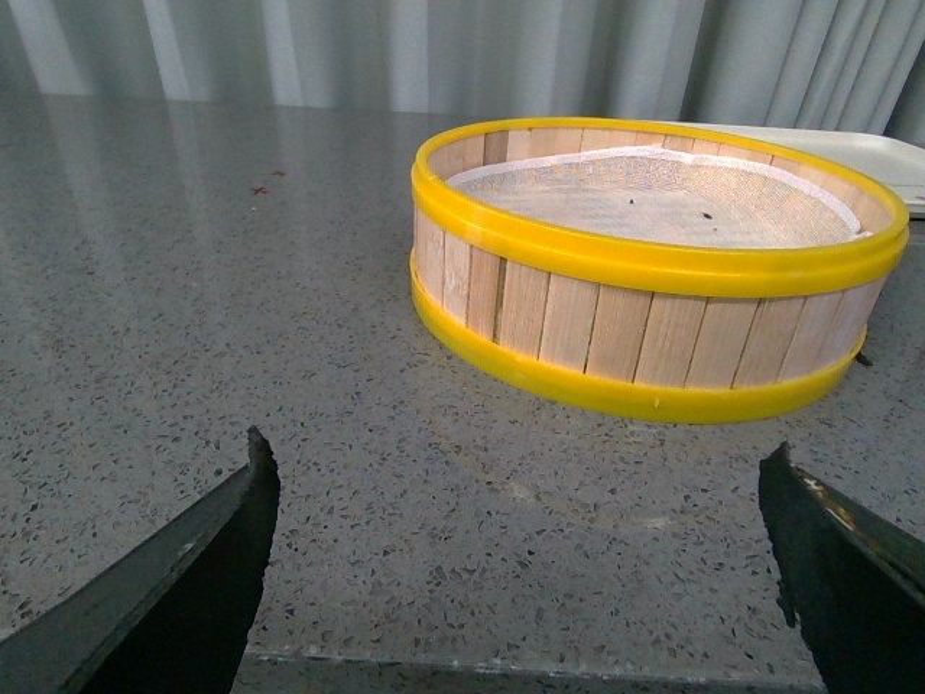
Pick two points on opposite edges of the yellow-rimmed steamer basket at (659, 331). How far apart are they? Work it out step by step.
Actual size ≈ 18.6 cm
Edge pixels: (415, 241), (876, 299)
Apparent size = √((876 - 415)² + (299 - 241)²) = 465 px
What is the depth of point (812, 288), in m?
0.192
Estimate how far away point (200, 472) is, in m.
0.185
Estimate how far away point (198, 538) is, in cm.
7.6
